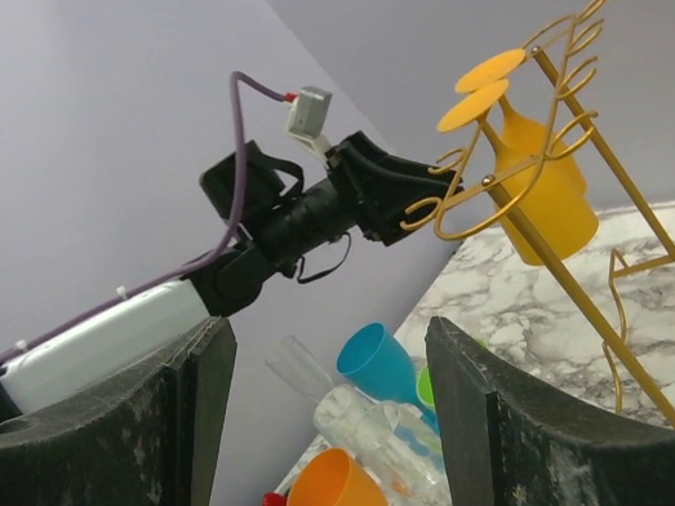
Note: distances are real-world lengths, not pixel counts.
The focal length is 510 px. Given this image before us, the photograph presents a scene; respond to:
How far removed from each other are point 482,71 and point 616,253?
0.337 meters

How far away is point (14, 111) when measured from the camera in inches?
29.40

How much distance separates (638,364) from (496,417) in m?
0.363

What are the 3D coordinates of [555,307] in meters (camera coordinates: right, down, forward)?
(0.307, 0.077, 0.703)

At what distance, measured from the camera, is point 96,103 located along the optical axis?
0.798 metres

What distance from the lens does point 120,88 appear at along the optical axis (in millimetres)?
815

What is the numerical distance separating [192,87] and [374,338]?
534mm

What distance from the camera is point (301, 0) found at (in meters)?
0.888

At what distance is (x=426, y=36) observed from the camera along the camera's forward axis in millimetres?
777

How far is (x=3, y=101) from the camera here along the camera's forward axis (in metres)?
0.741

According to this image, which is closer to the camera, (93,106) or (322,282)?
(93,106)

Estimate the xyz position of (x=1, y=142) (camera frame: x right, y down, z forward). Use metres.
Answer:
(-0.485, -0.160, 0.737)

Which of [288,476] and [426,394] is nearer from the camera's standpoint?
[426,394]

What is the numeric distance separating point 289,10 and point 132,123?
35.3 cm

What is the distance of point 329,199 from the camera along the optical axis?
18.25 inches

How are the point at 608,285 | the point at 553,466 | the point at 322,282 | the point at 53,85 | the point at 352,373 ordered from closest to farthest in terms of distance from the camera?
1. the point at 553,466
2. the point at 352,373
3. the point at 608,285
4. the point at 53,85
5. the point at 322,282

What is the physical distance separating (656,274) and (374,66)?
56.0 centimetres

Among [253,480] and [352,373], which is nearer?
[352,373]

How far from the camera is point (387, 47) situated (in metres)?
0.842

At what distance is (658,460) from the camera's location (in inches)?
1.60

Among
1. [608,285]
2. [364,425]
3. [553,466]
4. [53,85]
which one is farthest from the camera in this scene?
[53,85]

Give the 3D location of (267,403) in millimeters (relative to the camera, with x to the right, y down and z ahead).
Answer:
(-121, 263, 881)

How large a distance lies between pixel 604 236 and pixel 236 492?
721mm
